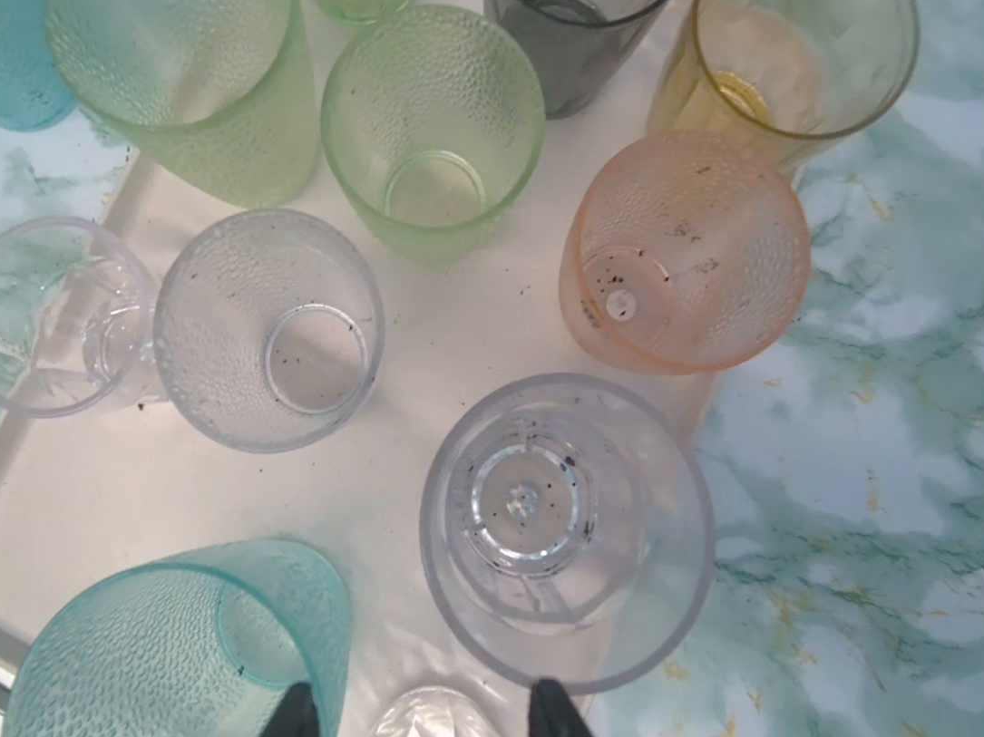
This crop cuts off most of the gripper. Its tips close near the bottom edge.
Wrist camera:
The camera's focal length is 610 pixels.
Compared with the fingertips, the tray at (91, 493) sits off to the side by 14.1 cm left.
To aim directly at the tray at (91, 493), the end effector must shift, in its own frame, down.
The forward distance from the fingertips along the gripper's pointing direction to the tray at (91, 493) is 15.4 cm.
